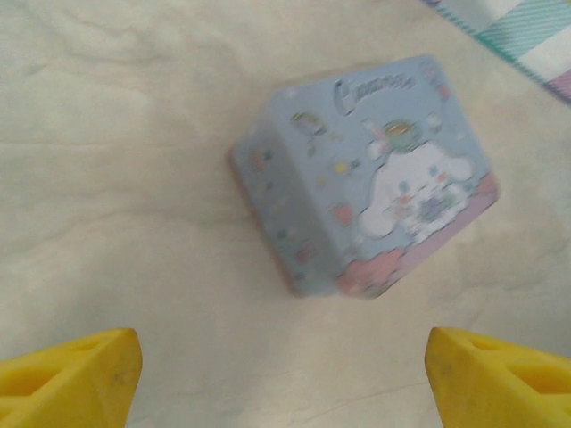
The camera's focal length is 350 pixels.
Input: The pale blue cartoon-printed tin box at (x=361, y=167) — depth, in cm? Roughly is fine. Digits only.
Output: 21
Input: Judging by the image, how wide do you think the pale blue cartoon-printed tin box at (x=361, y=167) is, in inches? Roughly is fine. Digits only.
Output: 5
